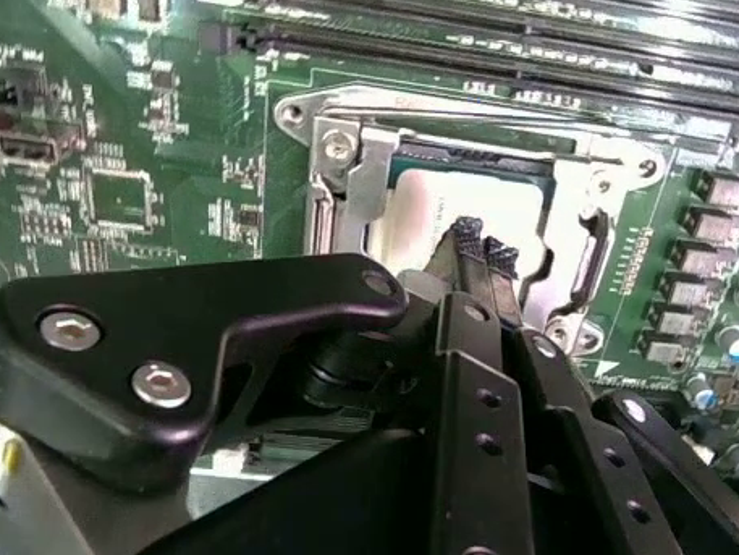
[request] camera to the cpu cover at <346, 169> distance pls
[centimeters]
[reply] About 16.8 cm
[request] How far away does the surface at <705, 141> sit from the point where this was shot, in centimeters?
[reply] About 16.4 cm
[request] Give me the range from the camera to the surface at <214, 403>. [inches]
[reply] About 2.9 in
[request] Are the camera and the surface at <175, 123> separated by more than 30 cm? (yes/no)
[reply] No
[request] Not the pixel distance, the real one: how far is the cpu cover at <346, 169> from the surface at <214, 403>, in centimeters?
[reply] About 10.4 cm
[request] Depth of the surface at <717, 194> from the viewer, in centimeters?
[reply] About 16.3 cm
